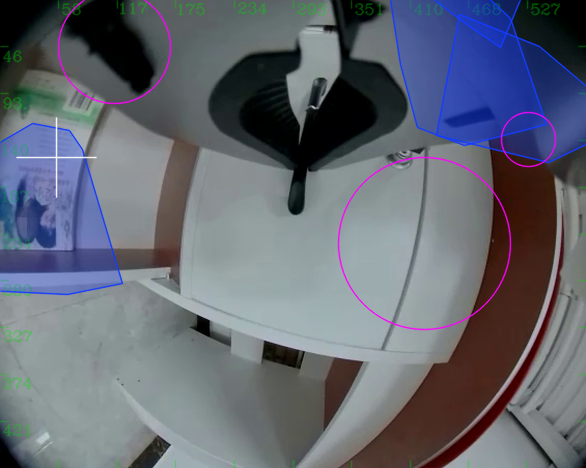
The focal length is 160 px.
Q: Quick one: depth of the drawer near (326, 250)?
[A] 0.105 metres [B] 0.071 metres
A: A
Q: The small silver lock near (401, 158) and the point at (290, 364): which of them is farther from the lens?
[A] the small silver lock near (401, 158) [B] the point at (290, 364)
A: B
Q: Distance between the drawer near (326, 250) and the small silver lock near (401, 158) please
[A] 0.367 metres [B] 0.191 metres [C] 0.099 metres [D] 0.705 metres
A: C
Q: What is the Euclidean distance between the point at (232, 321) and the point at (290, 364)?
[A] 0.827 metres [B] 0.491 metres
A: A
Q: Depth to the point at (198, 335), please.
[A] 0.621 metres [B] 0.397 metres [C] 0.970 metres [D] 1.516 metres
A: A
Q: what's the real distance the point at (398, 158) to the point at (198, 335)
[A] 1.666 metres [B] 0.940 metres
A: B
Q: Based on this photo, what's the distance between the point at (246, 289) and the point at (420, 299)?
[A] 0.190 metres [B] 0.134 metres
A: B
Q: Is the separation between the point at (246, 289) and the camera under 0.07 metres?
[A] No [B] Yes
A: A
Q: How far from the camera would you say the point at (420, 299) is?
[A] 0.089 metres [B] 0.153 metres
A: A
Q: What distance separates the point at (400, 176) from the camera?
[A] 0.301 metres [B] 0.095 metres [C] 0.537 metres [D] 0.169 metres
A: B
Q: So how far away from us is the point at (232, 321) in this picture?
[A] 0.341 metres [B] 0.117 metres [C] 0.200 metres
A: B
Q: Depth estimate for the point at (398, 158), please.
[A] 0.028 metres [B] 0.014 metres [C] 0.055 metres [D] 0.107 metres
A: D
